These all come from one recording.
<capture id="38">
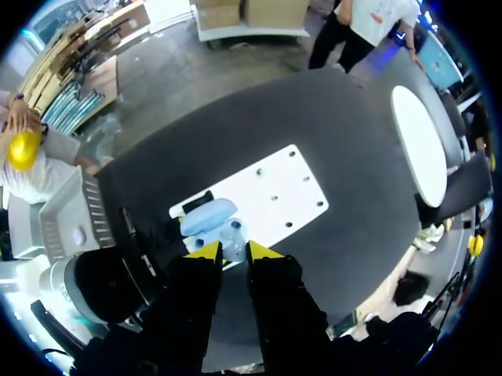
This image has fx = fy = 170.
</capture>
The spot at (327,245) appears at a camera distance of 31 cm.
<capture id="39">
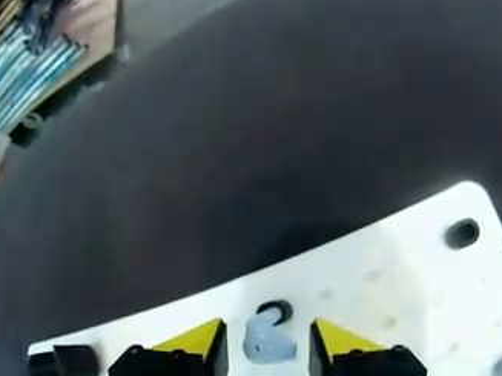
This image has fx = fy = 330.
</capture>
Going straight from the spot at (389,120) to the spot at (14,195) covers 31 cm.
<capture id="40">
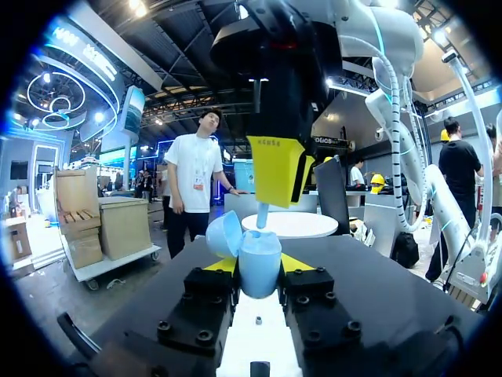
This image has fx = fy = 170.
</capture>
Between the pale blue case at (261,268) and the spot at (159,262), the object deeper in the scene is the spot at (159,262).
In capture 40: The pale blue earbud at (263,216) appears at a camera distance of 11 cm.
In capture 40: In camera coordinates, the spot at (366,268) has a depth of 35 cm.
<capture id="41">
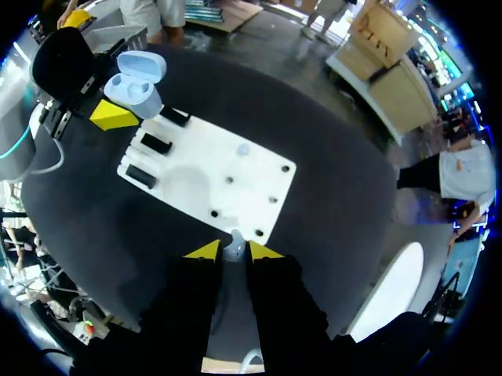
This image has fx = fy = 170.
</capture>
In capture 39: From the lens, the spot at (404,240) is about 11 cm away.
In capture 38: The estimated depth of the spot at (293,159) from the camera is 33 cm.
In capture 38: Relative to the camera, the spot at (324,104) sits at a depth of 37 cm.
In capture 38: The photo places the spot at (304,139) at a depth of 35 cm.
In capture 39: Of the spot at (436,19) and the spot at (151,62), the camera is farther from the spot at (151,62).
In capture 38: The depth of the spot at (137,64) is 126 cm.
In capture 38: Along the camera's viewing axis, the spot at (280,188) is 32 cm out.
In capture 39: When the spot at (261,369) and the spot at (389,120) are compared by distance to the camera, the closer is the spot at (261,369).
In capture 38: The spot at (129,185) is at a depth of 32 cm.
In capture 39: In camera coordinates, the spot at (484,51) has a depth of 13 cm.
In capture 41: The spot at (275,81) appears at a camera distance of 32 cm.
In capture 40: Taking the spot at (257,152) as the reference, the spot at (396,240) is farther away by 126 cm.
